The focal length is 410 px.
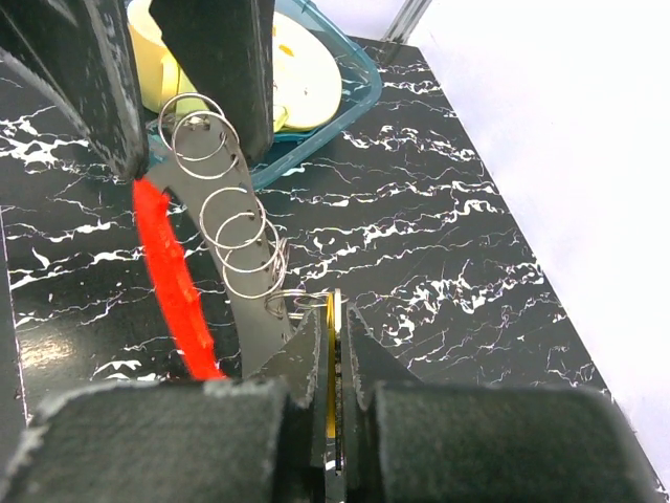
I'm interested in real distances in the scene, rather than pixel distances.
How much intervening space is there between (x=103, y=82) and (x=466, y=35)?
794 mm

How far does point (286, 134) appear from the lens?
1.719 ft

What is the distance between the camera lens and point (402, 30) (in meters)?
0.84

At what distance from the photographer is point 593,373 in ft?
2.06

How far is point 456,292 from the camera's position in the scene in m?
0.57

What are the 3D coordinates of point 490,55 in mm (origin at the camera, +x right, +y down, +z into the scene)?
(264, -351, 710)

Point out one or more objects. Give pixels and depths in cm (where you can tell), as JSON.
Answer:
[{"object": "brass-gold key", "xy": [333, 362]}, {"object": "black marbled table", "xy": [440, 231], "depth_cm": 61.8}, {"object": "keyring", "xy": [232, 225]}]

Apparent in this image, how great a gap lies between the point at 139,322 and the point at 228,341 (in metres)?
0.08

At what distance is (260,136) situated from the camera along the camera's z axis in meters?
0.14

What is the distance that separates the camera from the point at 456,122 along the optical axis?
77.6cm

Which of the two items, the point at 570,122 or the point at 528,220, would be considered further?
the point at 528,220

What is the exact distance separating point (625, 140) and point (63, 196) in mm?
694

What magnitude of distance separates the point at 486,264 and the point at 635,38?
354 millimetres

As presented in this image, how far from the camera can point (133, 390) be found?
0.03 metres

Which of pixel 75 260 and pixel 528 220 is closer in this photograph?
pixel 75 260

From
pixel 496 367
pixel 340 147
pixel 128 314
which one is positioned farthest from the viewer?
pixel 340 147

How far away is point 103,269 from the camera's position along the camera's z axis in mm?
385

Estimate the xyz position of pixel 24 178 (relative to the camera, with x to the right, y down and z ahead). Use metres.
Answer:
(-0.303, -0.074, 0.391)
